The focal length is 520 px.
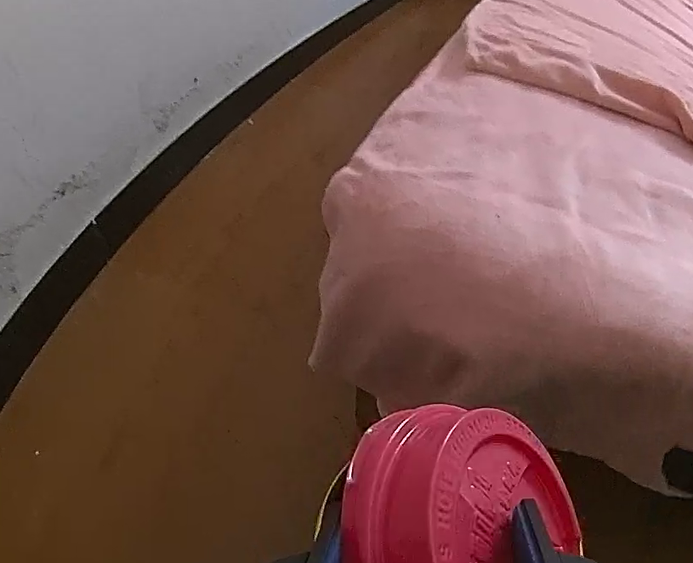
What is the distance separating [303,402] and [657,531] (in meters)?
0.574

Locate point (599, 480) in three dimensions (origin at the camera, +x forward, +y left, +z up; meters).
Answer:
(0.658, -0.367, -0.282)

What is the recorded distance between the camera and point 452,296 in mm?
379

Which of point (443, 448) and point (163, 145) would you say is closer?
point (443, 448)

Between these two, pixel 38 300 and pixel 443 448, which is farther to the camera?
pixel 38 300

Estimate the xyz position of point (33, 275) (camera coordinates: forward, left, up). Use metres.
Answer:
(0.811, 0.555, 0.038)

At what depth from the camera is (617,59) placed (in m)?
0.745

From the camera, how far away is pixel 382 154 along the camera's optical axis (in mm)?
475

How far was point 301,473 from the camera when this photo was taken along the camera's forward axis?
2.298ft

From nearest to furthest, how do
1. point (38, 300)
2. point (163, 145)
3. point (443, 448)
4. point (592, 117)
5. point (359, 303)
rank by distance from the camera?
point (443, 448), point (359, 303), point (592, 117), point (38, 300), point (163, 145)

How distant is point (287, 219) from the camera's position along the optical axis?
1.066 metres

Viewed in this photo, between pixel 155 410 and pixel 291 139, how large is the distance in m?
0.765

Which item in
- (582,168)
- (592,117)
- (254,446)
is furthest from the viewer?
(254,446)

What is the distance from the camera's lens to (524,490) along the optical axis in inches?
4.92

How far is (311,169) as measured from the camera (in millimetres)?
1190

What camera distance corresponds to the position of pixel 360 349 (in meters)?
0.430

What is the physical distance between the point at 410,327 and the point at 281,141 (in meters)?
0.978

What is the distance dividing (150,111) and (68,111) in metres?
0.233

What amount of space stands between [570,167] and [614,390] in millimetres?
242

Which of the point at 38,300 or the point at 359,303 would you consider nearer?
the point at 359,303

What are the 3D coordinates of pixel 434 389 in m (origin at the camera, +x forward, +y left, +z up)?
(0.407, -0.070, -0.086)

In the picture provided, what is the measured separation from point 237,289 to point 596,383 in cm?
69.8

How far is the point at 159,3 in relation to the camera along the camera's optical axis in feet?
2.865
